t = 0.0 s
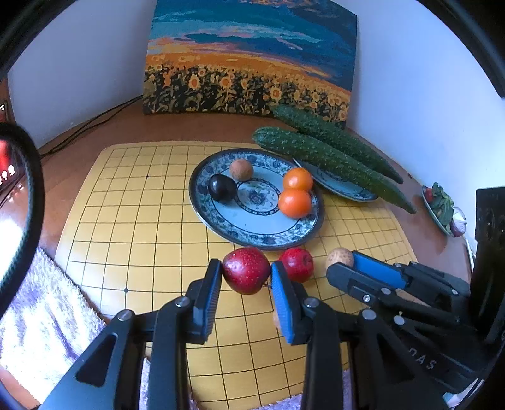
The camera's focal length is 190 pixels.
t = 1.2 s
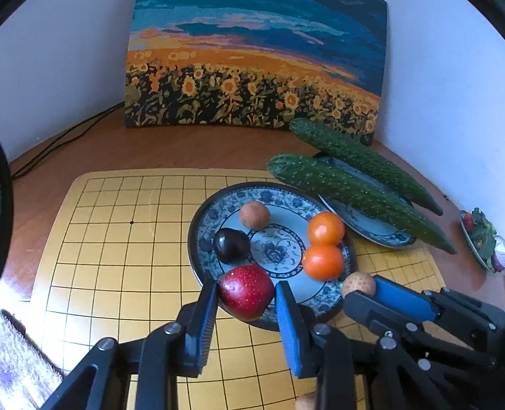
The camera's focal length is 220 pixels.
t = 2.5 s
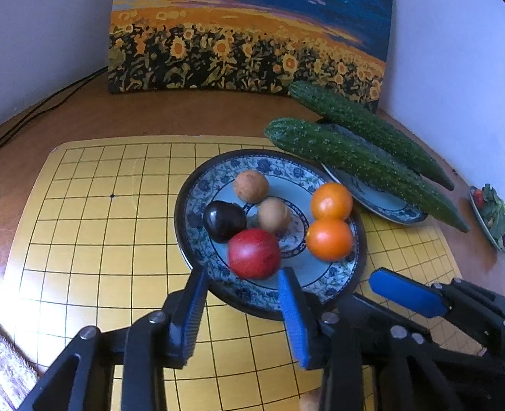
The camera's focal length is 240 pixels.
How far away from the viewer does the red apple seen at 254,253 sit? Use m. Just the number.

0.128

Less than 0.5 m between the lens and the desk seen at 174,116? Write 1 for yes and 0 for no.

1

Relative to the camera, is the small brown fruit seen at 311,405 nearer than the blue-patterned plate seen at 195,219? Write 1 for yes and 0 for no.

1

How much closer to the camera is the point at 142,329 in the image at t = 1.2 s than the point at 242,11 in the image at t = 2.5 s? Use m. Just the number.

0.132

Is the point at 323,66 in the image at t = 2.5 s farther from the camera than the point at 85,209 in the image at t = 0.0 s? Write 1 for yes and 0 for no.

1

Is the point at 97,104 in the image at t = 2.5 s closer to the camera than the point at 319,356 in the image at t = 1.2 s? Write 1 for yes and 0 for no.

0

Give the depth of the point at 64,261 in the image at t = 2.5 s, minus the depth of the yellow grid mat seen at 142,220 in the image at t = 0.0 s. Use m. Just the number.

-0.047

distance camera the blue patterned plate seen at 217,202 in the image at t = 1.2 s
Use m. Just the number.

0.201

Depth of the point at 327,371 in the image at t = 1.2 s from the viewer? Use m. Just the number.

0.052

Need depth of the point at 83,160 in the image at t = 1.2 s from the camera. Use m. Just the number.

0.235

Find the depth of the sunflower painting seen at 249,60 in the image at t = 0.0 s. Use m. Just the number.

0.298

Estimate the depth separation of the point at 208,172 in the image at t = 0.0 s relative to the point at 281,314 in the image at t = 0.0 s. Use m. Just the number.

0.131

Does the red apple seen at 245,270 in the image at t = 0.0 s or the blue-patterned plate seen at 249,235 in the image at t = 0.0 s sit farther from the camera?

blue-patterned plate

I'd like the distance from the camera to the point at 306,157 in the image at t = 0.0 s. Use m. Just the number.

0.227

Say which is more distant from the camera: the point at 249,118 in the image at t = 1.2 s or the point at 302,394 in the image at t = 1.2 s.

point at 249,118 in the image at t = 1.2 s

